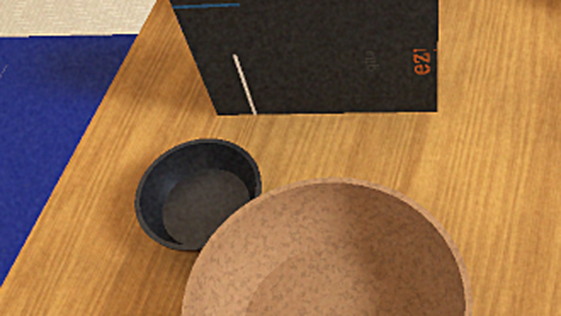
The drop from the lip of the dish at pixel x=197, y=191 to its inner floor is 1.2 centimeters.
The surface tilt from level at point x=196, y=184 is 0 degrees.
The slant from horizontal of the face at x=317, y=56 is 90 degrees.
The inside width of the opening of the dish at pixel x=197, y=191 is 4.9 centimeters.
